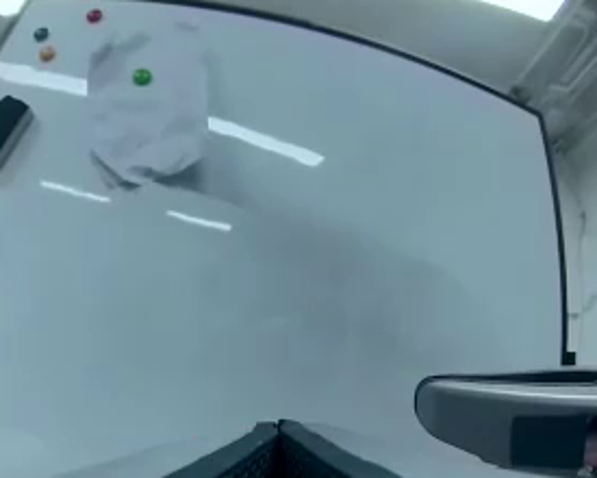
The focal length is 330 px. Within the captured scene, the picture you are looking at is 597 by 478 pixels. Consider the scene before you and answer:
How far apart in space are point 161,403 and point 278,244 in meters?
0.280

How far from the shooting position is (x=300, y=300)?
0.470m

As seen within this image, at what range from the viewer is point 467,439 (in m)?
0.099

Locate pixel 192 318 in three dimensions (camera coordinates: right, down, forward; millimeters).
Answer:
(-145, 109, 425)

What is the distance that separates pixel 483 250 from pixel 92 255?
0.657m

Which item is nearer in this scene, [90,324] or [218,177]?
[90,324]

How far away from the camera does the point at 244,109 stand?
527 millimetres

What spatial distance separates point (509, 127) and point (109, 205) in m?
0.837

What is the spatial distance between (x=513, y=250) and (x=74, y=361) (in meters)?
0.781

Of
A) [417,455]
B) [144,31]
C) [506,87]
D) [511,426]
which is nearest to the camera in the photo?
[511,426]

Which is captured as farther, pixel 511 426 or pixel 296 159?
pixel 296 159

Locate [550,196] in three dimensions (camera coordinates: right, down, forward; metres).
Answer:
(0.588, -0.104, 0.677)

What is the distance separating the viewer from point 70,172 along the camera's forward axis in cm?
42.8

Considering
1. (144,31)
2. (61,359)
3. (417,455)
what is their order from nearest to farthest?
(61,359)
(417,455)
(144,31)

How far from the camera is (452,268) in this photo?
0.551 m

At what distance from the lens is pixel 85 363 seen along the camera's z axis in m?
0.372

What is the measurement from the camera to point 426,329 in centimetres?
51.0

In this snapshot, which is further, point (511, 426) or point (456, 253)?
point (456, 253)

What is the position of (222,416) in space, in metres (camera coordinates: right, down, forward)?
(-0.100, 0.241, 0.401)

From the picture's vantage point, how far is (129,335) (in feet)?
1.303

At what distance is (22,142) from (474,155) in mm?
829

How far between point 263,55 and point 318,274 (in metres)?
0.413

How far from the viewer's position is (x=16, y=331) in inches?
13.92
